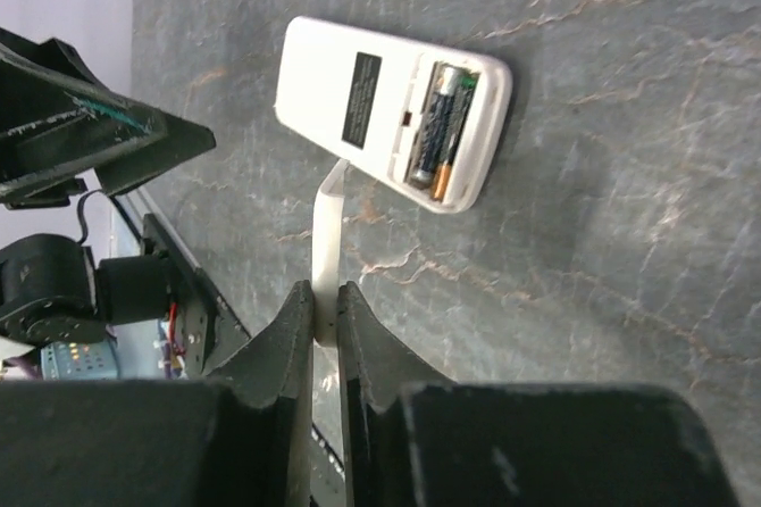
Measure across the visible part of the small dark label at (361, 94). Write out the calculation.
Actual span ≈ 3.5 cm
Edge pixels: (352, 143), (369, 55)
Apparent span = √((369 − 352)² + (143 − 55)²) = 90 px
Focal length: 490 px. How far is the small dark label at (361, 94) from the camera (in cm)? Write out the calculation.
Depth = focal length × actual span ÷ apparent span = 490 × 3.5 ÷ 90 = 19.1 cm
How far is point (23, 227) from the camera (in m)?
0.676
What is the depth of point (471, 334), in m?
0.184
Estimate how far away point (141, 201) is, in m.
0.578
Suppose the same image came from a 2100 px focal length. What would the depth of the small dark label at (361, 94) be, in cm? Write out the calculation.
Depth = focal length × actual span ÷ apparent span = 2100 × 3.5 ÷ 90 = 81.7 cm
